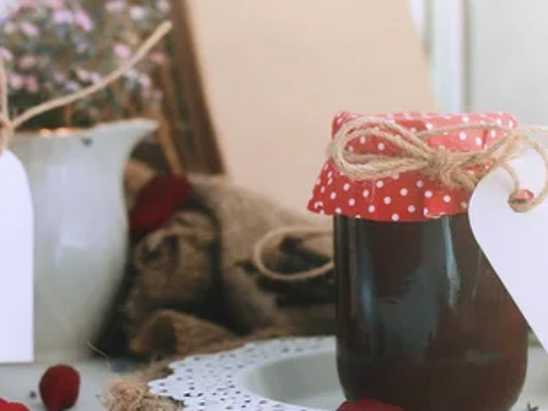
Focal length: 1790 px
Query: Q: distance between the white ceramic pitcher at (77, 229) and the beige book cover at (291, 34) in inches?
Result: About 8.1 inches, straight-line.
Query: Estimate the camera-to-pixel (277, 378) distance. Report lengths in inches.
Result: Its depth is about 31.2 inches.
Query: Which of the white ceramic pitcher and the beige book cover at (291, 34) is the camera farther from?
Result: The farther one is the beige book cover.
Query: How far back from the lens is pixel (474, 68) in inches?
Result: It's 43.3 inches away.
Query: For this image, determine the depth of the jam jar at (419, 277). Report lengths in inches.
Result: 28.7 inches.
